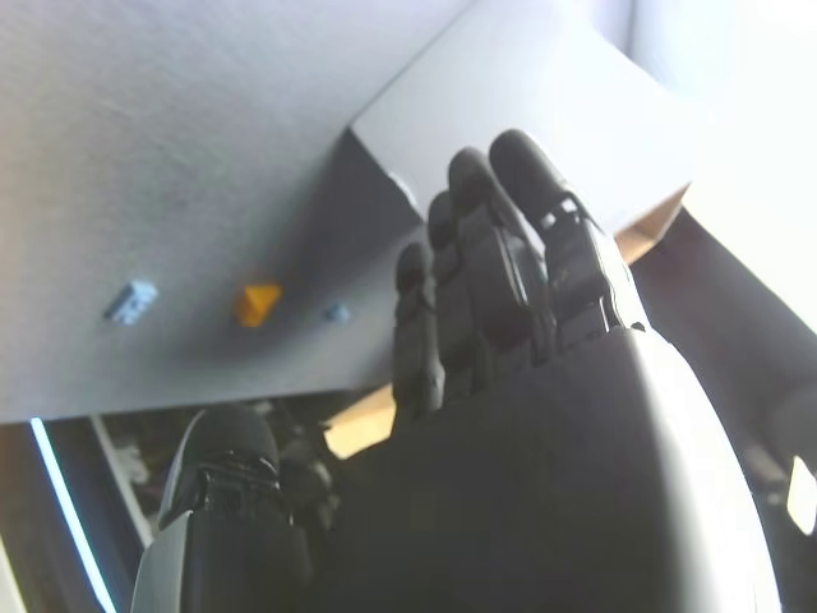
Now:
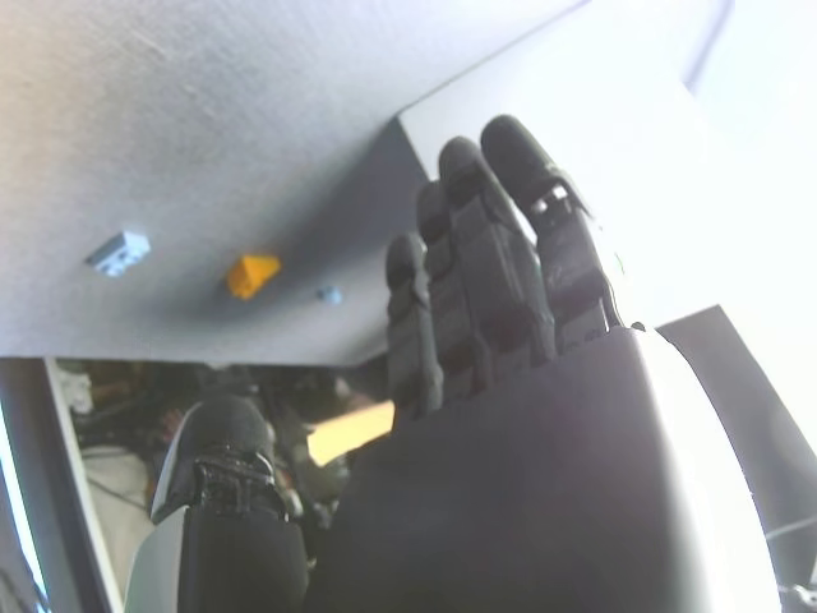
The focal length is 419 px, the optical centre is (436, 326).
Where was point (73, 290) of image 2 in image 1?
[99, 345]
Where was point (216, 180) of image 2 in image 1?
[201, 219]
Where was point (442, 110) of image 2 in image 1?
[387, 111]
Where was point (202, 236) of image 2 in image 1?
[202, 274]
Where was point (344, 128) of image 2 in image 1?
[303, 148]
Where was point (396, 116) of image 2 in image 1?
[348, 127]
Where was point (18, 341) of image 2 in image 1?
[61, 402]
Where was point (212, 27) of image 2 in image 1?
[163, 82]
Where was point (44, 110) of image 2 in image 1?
[40, 183]
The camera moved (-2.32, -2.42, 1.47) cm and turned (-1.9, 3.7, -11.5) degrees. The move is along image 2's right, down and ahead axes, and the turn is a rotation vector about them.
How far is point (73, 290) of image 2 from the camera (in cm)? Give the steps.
In image 1: (99, 345)
Lens distortion: small
Without the rotation = (99, 345) rotated by (1.9, -3.7, 11.5) degrees = (56, 258)
Parallax in y = 258 - 290 = -32 px
Pixels from centre = 258 - 326 = -68 px
Depth = (focal length * move down - pixels from centre * move ahead) / parallax = (419 * (-2.42) - (-68) * 1.47) / (-32) = (-1013.98 - (-99.96)) / (-32) = -914.02 / (-32) = 28.6 cm
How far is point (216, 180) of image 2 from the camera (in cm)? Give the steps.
In image 1: (201, 219)
Lens distortion: small
Without the rotation = (201, 219) rotated by (1.9, -3.7, 11.5) degrees = (191, 150)
Parallax in y = 150 - 180 = -30 px
Pixels from centre = 150 - 326 = -176 px
Depth = (focal length * move down - pixels from centre * move ahead) / parallax = (419 * (-2.42) - (-176) * 1.47) / (-30) = (-1013.98 - (-258.72)) / (-30) = -755.26 / (-30) = 25.2 cm
